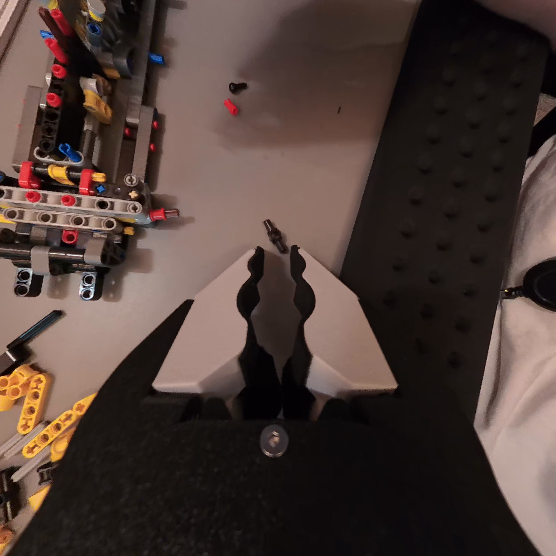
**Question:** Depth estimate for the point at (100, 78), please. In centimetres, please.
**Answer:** 14.4 centimetres

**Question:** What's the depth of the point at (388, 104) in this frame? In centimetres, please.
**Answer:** 17.4 centimetres

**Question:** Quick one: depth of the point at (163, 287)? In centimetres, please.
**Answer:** 14.6 centimetres

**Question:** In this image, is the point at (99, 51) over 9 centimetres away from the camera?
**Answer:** Yes

